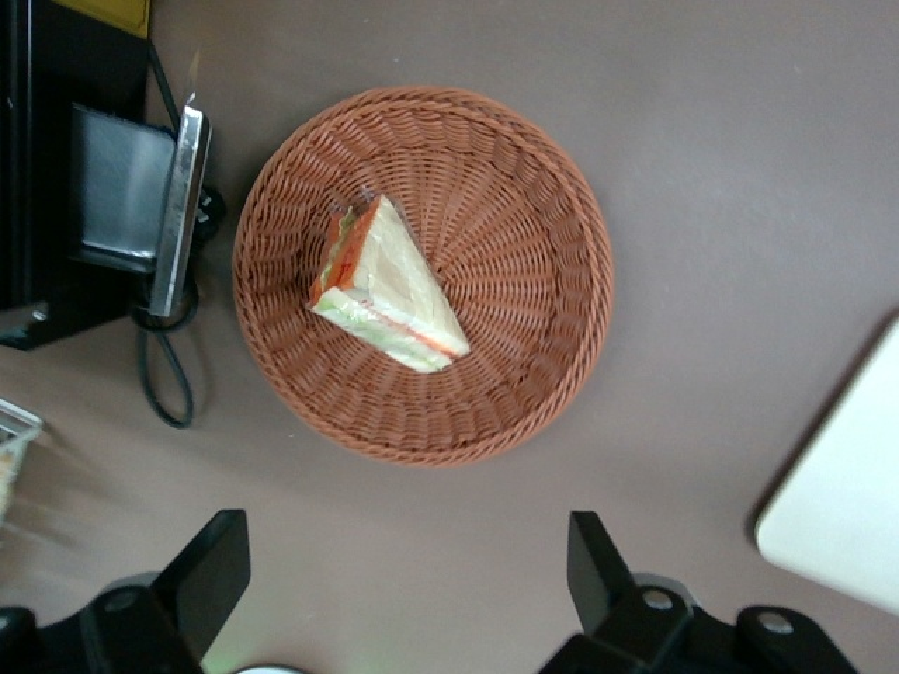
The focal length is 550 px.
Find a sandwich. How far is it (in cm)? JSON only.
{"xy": [375, 288], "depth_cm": 35.3}
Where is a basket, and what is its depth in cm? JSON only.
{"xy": [500, 207], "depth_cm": 43.0}
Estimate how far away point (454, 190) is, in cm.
42.9
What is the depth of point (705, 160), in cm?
42.3
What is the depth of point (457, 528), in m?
0.539
